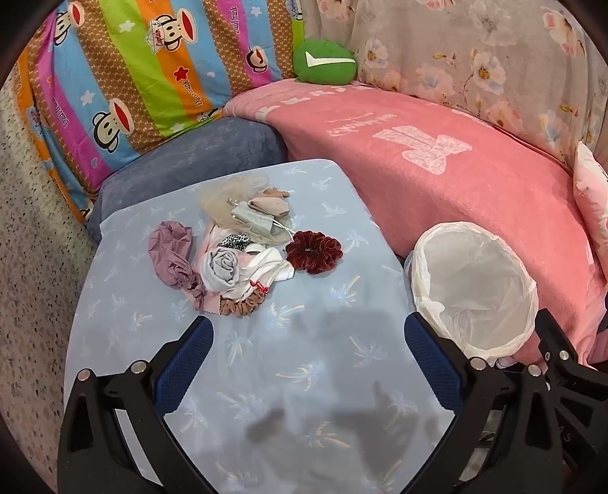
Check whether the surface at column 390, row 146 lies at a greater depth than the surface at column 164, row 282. Yes.
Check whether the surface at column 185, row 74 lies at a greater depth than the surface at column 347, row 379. Yes.
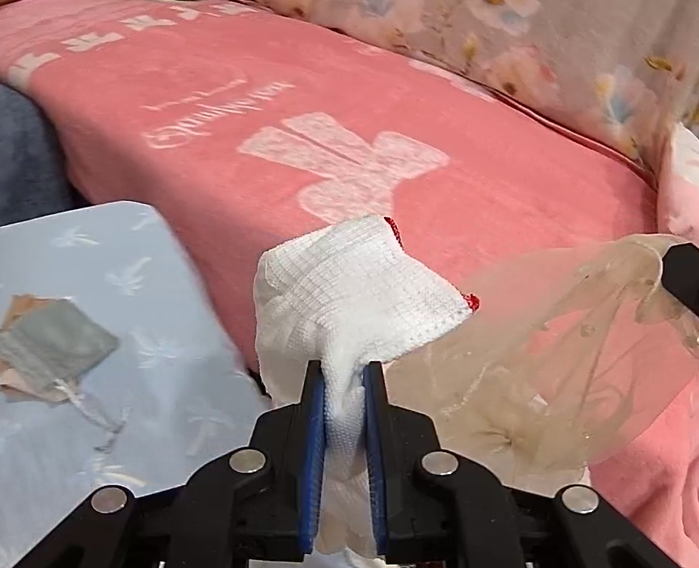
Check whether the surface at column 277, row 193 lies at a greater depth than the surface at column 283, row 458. Yes.
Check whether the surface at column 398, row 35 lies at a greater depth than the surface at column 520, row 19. Yes.
